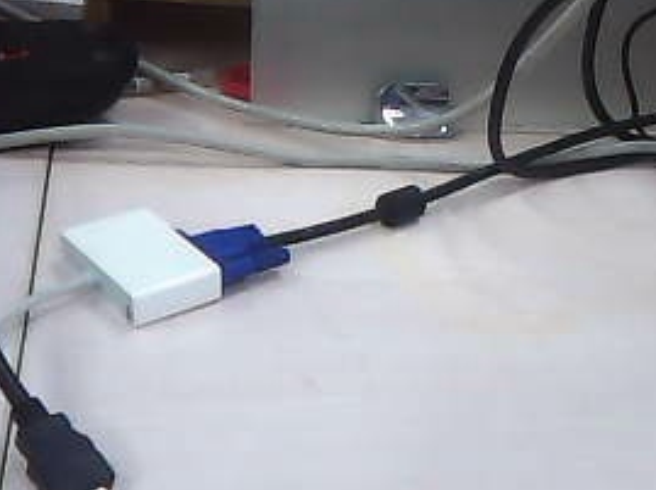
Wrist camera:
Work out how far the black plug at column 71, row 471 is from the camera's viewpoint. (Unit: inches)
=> 13.3 in
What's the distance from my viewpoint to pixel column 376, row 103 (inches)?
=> 24.0 in
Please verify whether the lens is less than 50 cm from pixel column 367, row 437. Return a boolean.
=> True
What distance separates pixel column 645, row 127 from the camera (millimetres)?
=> 609 mm
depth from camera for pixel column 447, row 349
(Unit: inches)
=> 17.0 in
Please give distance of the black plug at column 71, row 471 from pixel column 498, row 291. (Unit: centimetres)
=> 20.9 cm
